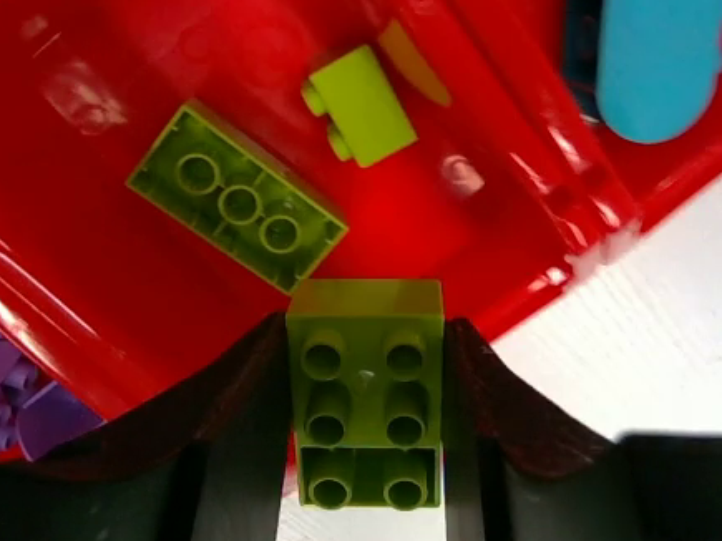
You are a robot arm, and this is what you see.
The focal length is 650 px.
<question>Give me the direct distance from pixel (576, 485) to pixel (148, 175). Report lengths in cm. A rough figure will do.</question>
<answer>18cm</answer>
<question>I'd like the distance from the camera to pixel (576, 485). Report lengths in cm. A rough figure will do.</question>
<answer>4cm</answer>
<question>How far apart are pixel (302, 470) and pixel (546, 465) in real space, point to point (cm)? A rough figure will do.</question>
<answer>8cm</answer>
